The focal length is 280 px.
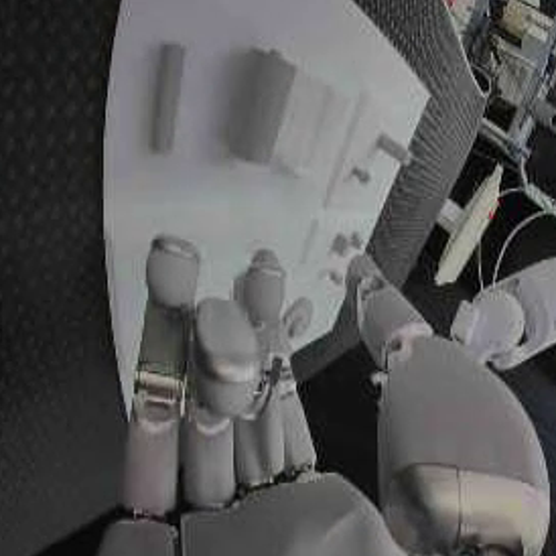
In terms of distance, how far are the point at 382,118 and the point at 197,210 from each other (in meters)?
0.231

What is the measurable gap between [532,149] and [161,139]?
61.58 inches

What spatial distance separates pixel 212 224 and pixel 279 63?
112 mm

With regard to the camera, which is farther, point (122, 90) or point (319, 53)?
point (319, 53)

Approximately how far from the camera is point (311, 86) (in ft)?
0.702

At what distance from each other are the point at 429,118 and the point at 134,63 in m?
0.427

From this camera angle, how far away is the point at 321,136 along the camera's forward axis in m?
0.252

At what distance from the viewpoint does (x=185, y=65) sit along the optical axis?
14.8 cm

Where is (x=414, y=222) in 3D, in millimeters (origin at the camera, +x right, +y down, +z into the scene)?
(321, -114, 590)

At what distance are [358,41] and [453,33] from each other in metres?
0.229

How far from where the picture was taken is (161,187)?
179 mm

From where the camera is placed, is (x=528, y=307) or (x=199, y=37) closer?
(x=199, y=37)

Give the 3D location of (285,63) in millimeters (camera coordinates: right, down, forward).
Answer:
(1, -109, 157)

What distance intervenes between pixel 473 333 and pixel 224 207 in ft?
1.147

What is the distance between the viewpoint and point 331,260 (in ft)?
1.283

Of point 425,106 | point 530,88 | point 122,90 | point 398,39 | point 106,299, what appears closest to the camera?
point 122,90

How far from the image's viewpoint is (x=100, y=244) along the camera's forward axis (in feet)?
0.553

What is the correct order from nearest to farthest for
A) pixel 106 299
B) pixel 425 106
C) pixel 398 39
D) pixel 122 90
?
1. pixel 122 90
2. pixel 106 299
3. pixel 398 39
4. pixel 425 106

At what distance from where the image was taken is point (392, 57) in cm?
25.0

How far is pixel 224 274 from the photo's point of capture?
0.853 feet

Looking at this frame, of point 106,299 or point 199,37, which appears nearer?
point 199,37

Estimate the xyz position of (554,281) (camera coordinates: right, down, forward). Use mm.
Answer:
(416, -12, 275)

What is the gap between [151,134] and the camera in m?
0.156
